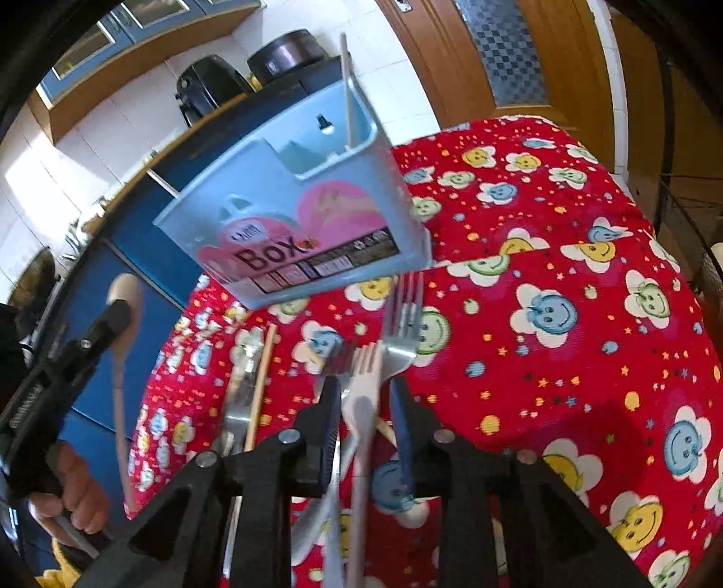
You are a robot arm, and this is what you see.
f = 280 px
> Estimate the real-world distance between pixel [530, 132] and pixel [320, 321]. Report lengths in centimeters. Tell me briefly.
Best guess: 32.0 cm.
> Estimate the real-world distance between pixel [481, 442] and pixel [386, 472]. Report lengths in centimeters. Tell me briefly.
Best guess: 4.9 cm.
> Estimate the real-world distance between pixel [429, 320] and pixel [310, 304]. Report lengths in centimeters. Tell me briefly.
Best guess: 9.6 cm.
> Pixel [215, 424] — depth, in centimeters? Tell me briefly.
Estimated at 20.1 cm.
